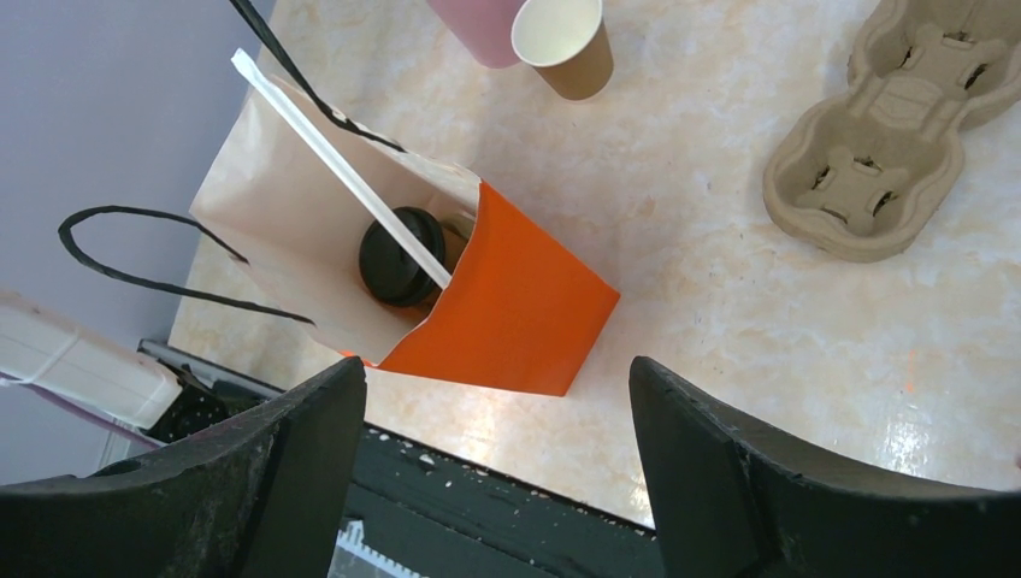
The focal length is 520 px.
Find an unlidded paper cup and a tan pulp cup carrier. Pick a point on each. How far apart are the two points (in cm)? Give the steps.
Unlidded paper cup: at (558, 33), depth ≈ 48.3 cm
Tan pulp cup carrier: at (866, 163), depth ≈ 39.3 cm
Gap in the image plane ≈ 26.9 cm
Depth gap = 48.3 − 39.3 = 9.0 cm
Straight-line distance = √(gap in the image plane² + depth gap²) = √(26.9² + 9.0²) = 28.4 cm
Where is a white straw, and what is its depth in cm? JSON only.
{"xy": [242, 60], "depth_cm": 34.8}
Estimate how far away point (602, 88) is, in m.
0.540
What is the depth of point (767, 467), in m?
0.074
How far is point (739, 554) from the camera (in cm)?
8.0
